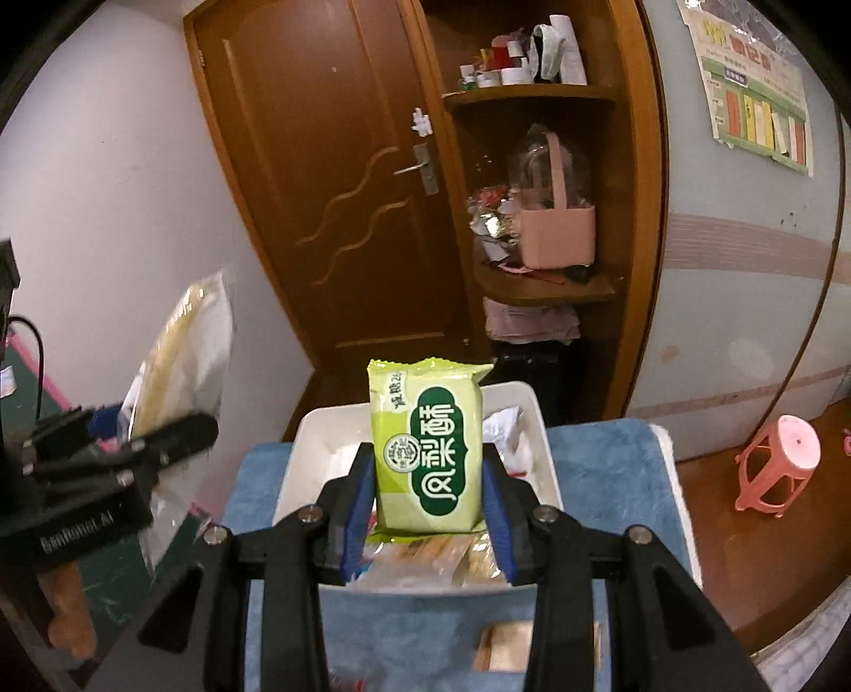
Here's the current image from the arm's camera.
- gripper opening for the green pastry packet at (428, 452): 3.7 cm.
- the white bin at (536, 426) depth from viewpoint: 35.2 cm.
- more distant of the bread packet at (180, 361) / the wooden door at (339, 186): The wooden door.
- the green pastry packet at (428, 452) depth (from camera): 10.6 cm.
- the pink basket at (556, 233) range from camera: 62.1 cm.
